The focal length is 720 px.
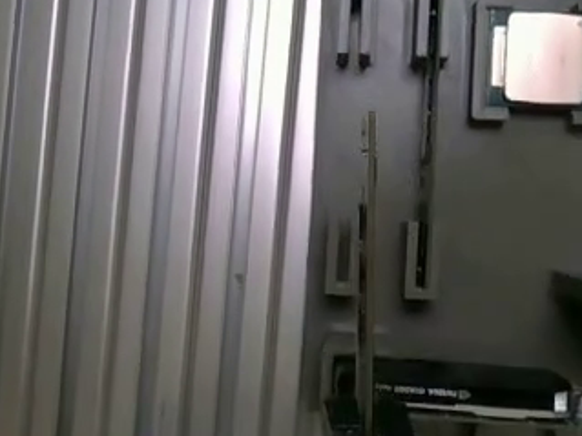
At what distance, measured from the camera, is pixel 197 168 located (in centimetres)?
35.8

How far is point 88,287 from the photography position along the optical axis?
36.0cm

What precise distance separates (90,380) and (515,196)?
227 mm

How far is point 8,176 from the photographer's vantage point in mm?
364

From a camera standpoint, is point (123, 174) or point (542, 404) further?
point (123, 174)

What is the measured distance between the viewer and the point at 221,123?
35.8 cm

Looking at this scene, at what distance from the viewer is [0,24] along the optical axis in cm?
36.5

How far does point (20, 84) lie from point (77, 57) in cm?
3.2

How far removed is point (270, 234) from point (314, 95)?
2.83 inches

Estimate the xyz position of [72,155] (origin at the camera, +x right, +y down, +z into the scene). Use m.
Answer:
(-0.109, -0.031, 0.361)

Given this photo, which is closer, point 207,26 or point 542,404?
point 542,404

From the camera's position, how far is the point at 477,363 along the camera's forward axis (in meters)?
0.312

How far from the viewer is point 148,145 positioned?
35.9 centimetres

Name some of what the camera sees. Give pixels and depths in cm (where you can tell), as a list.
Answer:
- grey holder tray [526,234]: 34.1 cm
- silver processor [544,57]: 32.8 cm
- ram [371,256]

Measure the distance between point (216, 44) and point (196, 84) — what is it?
0.075 ft

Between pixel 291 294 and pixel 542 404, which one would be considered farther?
pixel 291 294

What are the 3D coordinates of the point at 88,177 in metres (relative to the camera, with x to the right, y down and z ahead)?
(-0.102, -0.020, 0.364)

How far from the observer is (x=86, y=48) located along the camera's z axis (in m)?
0.362
